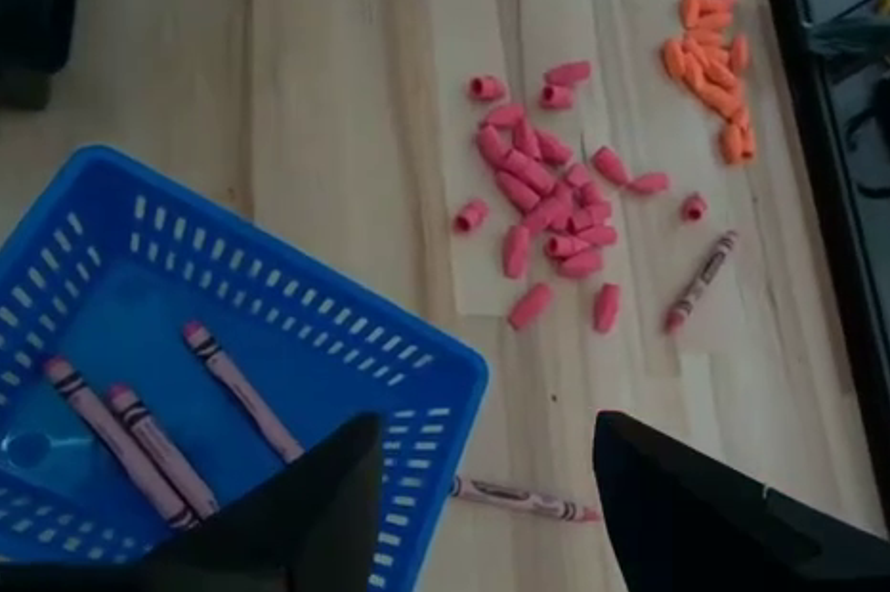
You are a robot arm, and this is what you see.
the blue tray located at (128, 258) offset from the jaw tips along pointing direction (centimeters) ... 13.1
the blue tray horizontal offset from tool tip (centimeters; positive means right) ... -12.6
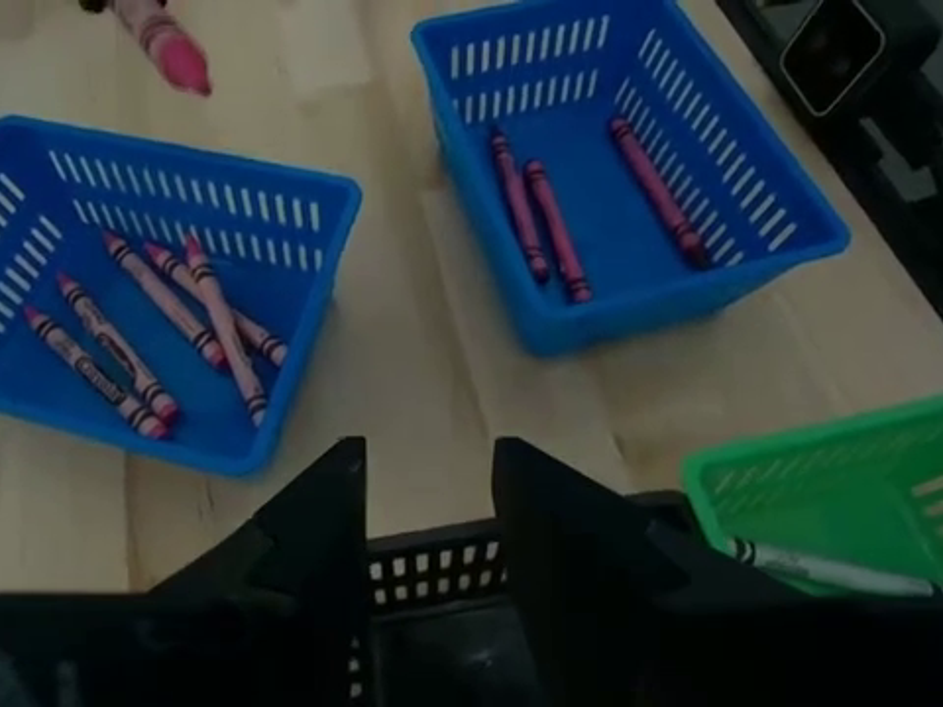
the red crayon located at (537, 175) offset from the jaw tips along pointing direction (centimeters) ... 20.1
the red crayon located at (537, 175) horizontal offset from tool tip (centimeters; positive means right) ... 6.0
